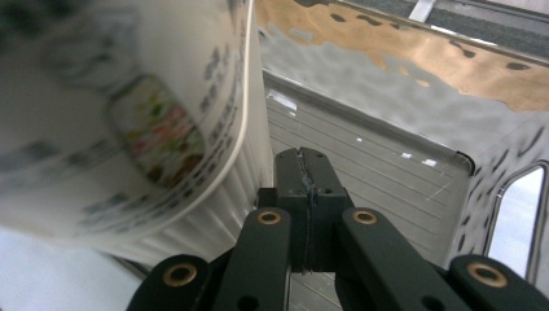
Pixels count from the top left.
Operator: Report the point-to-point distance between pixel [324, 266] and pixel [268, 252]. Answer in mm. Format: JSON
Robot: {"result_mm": 28}
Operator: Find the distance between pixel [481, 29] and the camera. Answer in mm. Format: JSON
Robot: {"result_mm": 1140}
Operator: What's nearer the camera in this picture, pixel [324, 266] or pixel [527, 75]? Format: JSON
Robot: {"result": "pixel [324, 266]"}
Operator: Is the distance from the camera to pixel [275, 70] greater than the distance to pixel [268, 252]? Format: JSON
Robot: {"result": true}
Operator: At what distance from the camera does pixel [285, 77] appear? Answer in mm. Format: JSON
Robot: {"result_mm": 216}
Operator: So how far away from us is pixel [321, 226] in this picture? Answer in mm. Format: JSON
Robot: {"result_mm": 81}
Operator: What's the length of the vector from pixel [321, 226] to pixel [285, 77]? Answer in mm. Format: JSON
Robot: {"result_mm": 157}
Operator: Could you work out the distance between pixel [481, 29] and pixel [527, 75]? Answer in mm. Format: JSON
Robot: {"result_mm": 1338}
